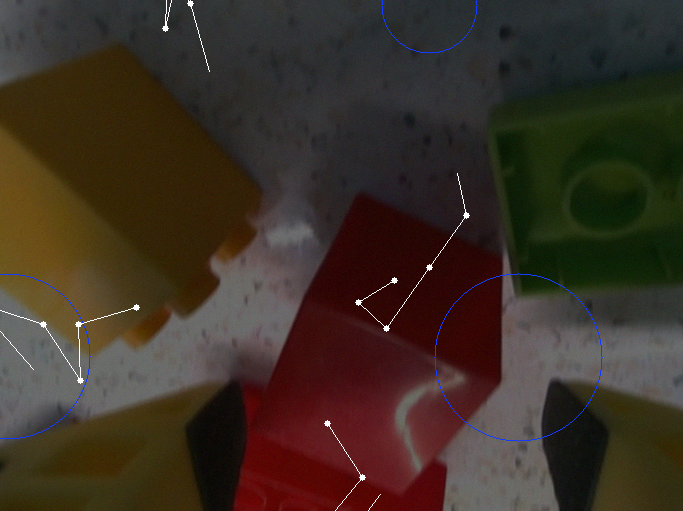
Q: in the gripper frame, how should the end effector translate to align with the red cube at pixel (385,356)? You'd go 0.2cm left and 1.8cm up.
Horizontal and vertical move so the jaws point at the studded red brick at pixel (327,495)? Approximately 1.5cm left and 3.8cm down.
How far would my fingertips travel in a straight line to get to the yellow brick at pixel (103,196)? Looks like 6.1cm.
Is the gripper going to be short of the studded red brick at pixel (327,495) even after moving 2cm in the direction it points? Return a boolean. false
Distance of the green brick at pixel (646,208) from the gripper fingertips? I'd put it at 5.5cm.
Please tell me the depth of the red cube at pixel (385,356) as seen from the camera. Estimated at 7.9cm.
